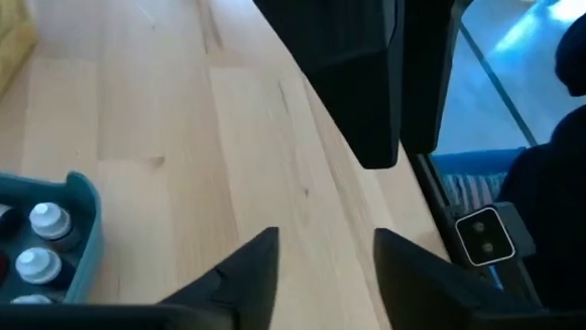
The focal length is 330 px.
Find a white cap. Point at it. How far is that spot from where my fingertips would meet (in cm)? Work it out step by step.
Where the fingertips would meet: at (325, 242), depth ≈ 11.0 cm
White cap: at (48, 217), depth ≈ 17.9 cm
Forward = object depth − fingertip depth = 17.9 − 11.0 = 6.9 cm
Right of the fingertips ≈ -14.7 cm
Down from the fingertips ≈ -0.1 cm
Total distance = √(forward² + right² + down²) = √(6.9² + (-14.7)² + (-0.1)²) = 16.2 cm
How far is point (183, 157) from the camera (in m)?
0.266
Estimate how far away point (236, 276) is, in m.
0.070
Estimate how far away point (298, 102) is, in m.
0.332
